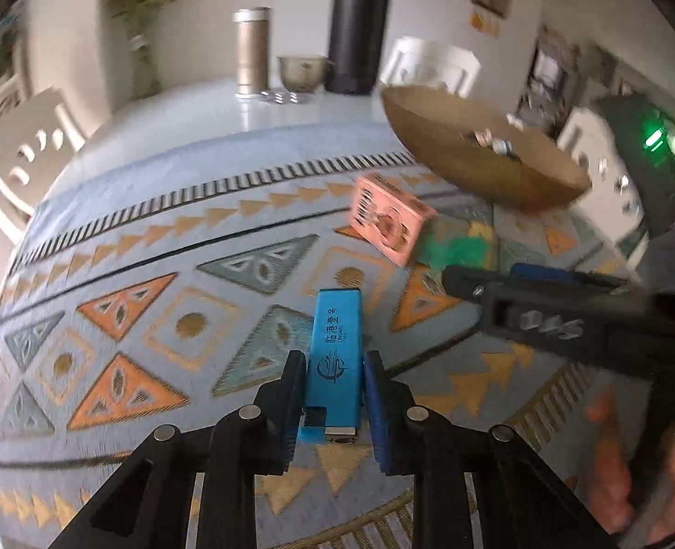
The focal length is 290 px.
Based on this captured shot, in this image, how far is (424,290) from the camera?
0.174m

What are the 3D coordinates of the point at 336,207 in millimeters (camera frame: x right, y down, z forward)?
(0, -53, 221)

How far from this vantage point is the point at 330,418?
3.74 inches

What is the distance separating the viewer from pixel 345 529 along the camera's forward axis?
0.271 feet

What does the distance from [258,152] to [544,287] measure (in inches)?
11.25

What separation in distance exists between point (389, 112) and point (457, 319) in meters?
0.200

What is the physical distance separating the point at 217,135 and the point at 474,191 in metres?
0.310

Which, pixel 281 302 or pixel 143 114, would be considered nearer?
pixel 281 302

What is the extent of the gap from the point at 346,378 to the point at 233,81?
2.602ft

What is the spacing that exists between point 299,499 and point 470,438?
0.077m

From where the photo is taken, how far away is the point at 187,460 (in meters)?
0.057

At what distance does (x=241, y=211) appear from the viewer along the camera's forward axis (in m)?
0.209

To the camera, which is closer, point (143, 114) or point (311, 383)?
point (311, 383)

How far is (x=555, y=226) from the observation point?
259 millimetres

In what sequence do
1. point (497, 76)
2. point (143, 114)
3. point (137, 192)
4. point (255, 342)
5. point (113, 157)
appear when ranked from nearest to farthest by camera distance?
point (255, 342), point (137, 192), point (113, 157), point (143, 114), point (497, 76)

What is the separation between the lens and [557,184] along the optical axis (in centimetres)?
17.2

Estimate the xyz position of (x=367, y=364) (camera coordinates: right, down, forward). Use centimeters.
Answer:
(1.2, 3.5, 10.7)

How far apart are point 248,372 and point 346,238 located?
0.113 m

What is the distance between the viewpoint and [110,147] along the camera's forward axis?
0.308 metres

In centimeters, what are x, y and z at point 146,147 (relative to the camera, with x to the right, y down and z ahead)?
(-26.1, -17.8, 29.6)

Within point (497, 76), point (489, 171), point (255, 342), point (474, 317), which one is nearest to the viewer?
point (255, 342)

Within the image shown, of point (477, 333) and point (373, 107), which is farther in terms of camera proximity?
point (373, 107)

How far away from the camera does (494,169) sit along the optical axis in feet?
0.611
